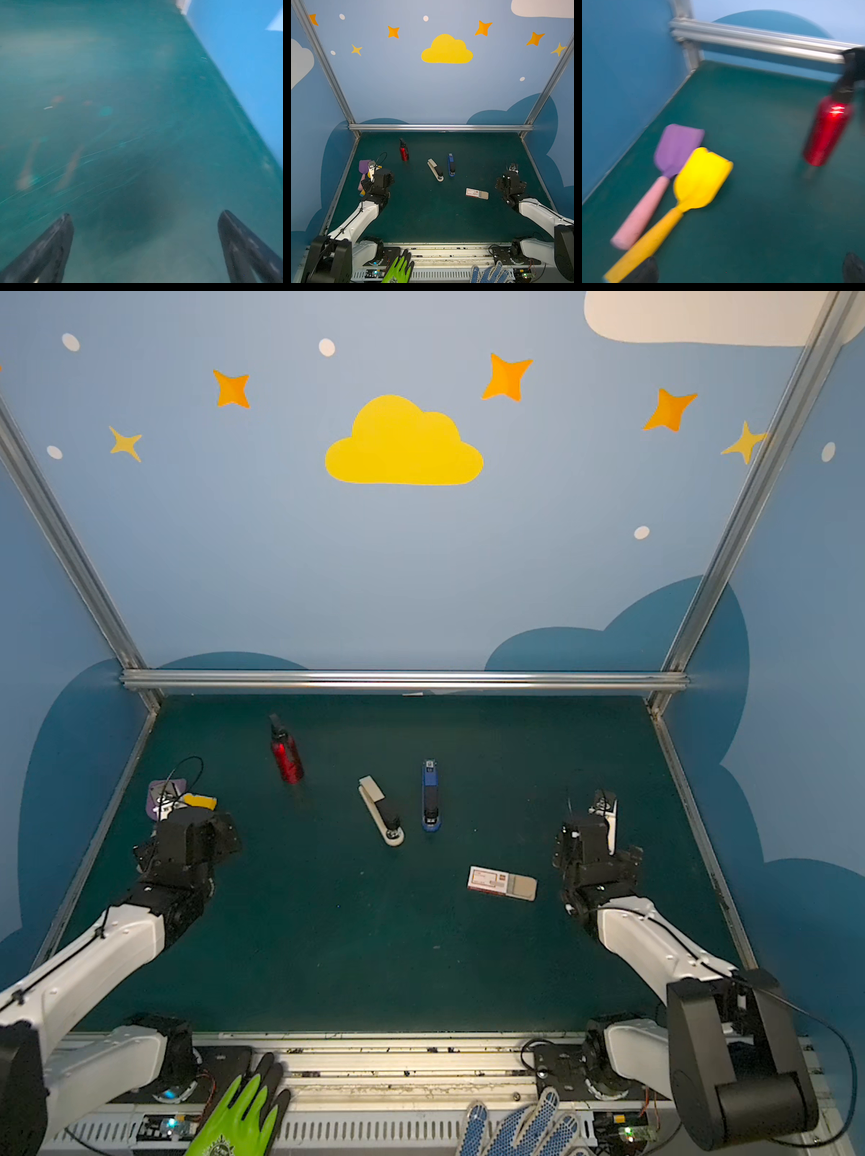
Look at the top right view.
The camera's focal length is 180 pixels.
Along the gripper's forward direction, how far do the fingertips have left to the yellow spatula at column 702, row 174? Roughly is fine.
18 centimetres

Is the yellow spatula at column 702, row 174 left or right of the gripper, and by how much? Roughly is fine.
7 centimetres left

